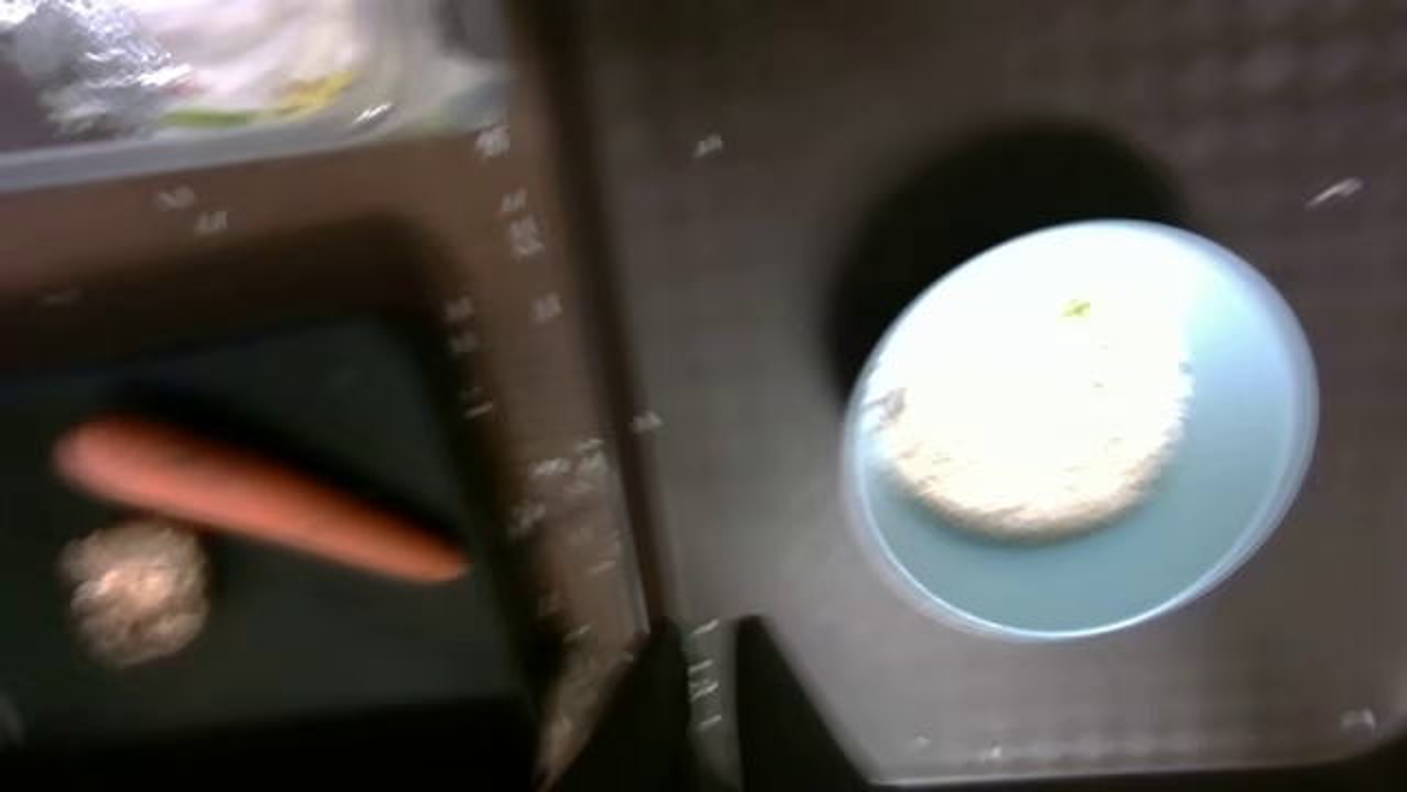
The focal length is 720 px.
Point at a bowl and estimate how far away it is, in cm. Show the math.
Pixel: (1078, 586)
Opposite edges: (862, 539), (1295, 322)
Apparent size = √((1295 − 862)² + (539 − 322)²) = 484 px
Actual size ≈ 15.4 cm
Depth = focal length × actual size / apparent size = 720 × 15.4 / 484 = 22.9 cm
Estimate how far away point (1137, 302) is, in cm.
22.6
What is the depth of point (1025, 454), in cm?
24.3
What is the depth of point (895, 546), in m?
0.233
